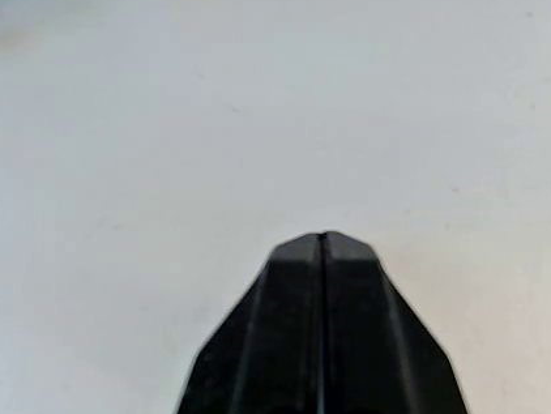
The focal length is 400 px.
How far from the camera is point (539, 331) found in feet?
0.253

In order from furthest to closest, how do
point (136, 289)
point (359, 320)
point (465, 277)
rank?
1. point (136, 289)
2. point (465, 277)
3. point (359, 320)

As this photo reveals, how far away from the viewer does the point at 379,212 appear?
0.105m

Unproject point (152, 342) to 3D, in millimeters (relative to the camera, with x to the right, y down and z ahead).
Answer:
(-31, 35, 103)

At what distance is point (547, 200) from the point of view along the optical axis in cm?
9.3

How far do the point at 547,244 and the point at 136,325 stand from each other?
0.344 ft

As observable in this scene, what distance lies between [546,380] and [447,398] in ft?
0.101

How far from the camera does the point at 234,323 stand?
0.222 feet

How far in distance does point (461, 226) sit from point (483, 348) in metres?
0.030

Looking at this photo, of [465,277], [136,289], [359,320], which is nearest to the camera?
[359,320]

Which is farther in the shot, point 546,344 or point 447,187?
point 447,187

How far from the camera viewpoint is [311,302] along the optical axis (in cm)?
7.0

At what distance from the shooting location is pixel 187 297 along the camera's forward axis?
4.25 inches

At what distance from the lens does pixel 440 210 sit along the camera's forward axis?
10.0 centimetres

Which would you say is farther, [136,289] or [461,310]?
[136,289]

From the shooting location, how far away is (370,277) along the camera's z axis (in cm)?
7.8

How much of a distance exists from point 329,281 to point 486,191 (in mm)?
53

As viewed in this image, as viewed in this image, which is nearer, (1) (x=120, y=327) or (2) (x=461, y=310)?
(2) (x=461, y=310)

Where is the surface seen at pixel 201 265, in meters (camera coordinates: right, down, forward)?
(-0.021, 0.017, 0.113)

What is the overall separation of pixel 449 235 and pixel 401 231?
0.012 m

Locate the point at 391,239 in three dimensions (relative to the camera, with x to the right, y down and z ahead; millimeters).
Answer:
(30, 8, 99)

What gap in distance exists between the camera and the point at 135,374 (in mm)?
99
